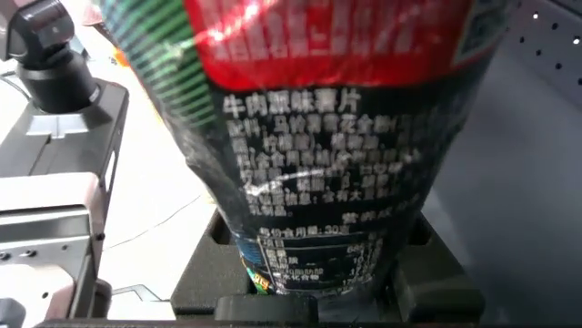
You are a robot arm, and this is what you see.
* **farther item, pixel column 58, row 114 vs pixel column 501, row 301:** Pixel column 58, row 114.
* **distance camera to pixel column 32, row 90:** 423 millimetres.
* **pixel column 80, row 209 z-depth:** 371 millimetres.
